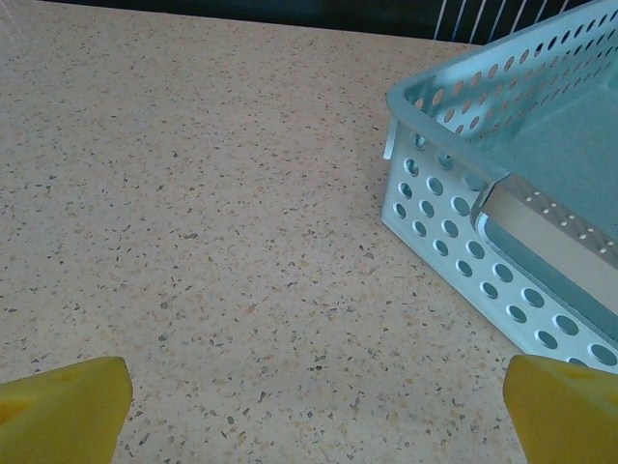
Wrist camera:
Seen from the wrist camera, the basket at <483, 184> is offset from the fingertips by six centimetres right.
From the wrist cam's viewpoint, getting the tool on the basket at <483, 184> means going up.
